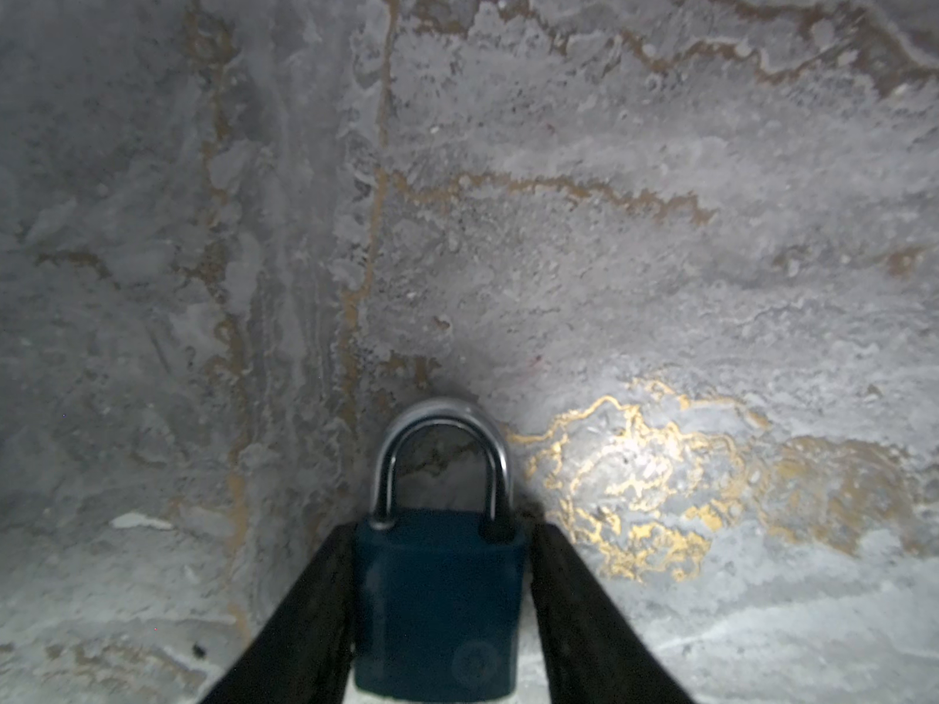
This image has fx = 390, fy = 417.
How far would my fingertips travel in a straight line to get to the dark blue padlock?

About 1.3 cm from the dark blue padlock.

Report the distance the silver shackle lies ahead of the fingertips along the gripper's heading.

The silver shackle is 1.0 cm ahead.

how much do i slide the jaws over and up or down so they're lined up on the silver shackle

0.2 cm to the left and 3.2 cm up, roughly.

